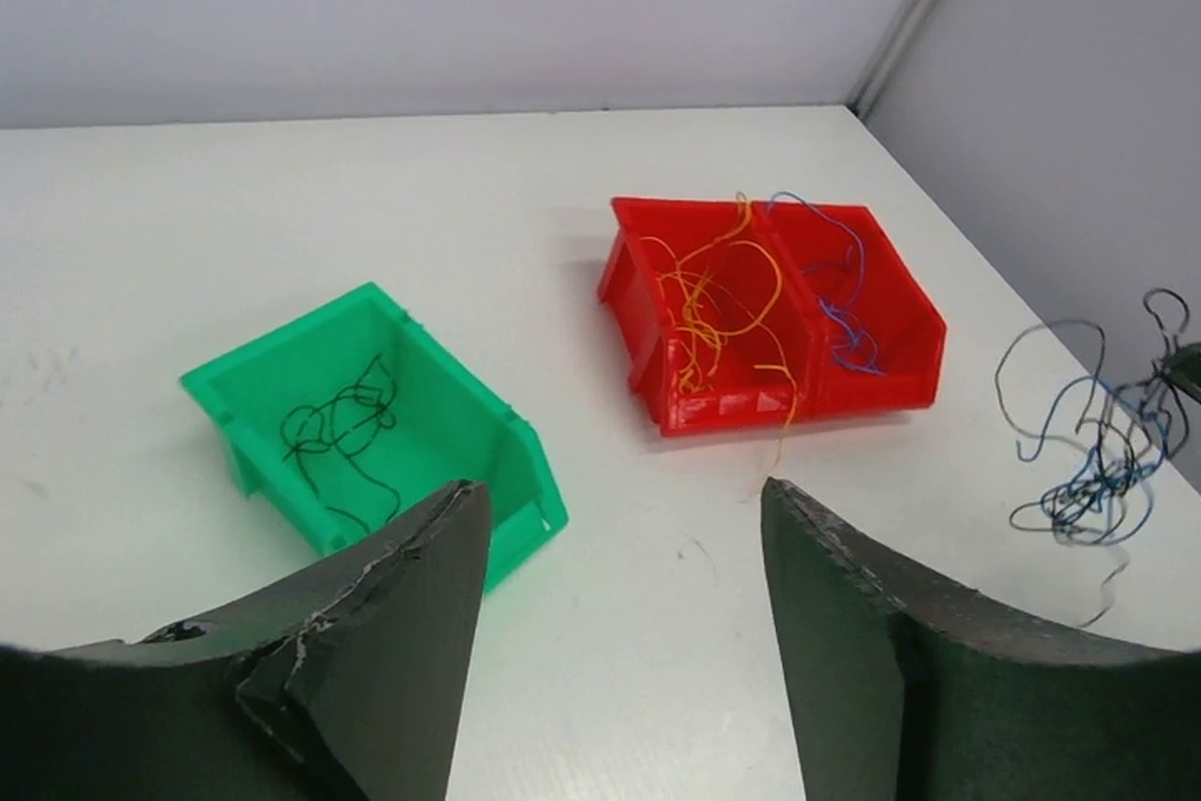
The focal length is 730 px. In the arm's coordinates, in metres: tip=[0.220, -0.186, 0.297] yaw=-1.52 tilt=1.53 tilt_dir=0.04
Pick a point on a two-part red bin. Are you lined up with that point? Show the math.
Two-part red bin: at (743, 399)
Spot straight below the gripper: (487, 771)
Error right in the image ≈ 0.142 m
Error up in the image ≈ 0.237 m
Image right, in the arm's axes = (cos(yaw), sin(yaw)) = (cos(-1.52), sin(-1.52)) = (0.051, -0.999)
Image up, in the arm's axes = (-sin(yaw), cos(yaw)) = (0.999, 0.051)
Move = error right · image right + error up · image up = 0.142 · (0.051, -0.999) + 0.237 · (0.999, 0.051) = (0.244, -0.130) m
Target = tip + move = (0.220, -0.186) + (0.244, -0.130) = (0.464, -0.316) m
Distance to move = √(0.244² + (-0.130)²) = 0.276 m
Lined up (within 0.02 m)? 0.276 ≥ 0.02, so no
